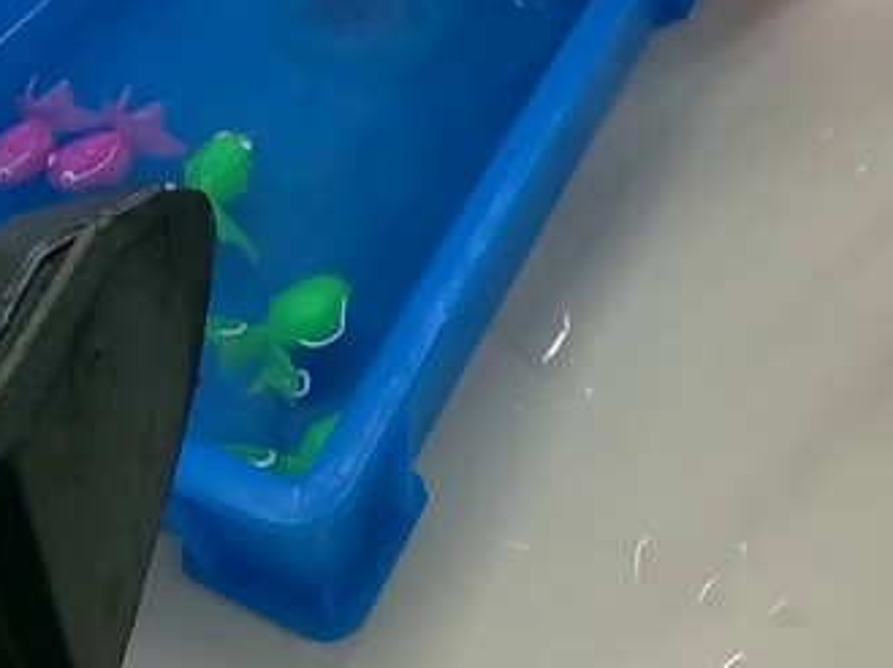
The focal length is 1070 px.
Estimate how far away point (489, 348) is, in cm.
29.4
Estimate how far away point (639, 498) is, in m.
0.273
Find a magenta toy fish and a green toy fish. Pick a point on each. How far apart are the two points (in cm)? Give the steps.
Magenta toy fish: pixel (101, 158), depth ≈ 29.5 cm
Green toy fish: pixel (305, 319), depth ≈ 27.7 cm
Gap across the image ≈ 7.4 cm
Depth gap = 29.5 − 27.7 = 1.8 cm
Straight-line distance = √(gap across the image² + depth gap²) = √(7.4² + 1.8²) = 7.6 cm
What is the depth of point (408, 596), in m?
0.252
